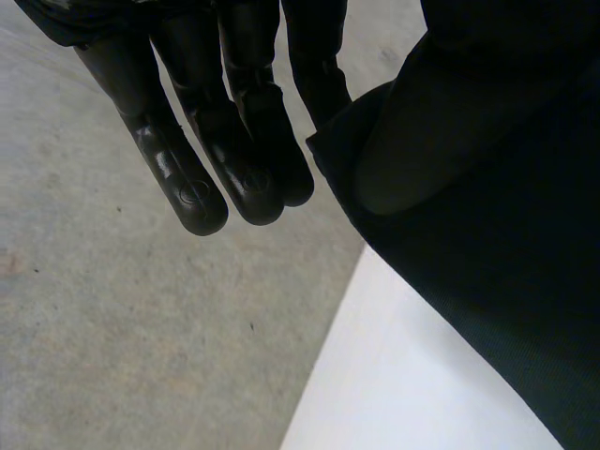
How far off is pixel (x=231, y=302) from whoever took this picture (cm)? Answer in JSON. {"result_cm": 48.7}
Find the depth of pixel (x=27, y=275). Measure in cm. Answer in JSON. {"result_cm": 44.9}
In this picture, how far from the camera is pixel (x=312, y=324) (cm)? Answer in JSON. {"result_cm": 50.3}
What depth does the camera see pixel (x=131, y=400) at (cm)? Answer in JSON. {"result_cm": 46.6}
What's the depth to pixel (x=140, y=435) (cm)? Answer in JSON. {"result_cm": 46.7}
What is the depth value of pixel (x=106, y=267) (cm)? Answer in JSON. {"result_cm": 46.4}
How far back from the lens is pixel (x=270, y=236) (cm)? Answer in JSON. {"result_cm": 49.6}
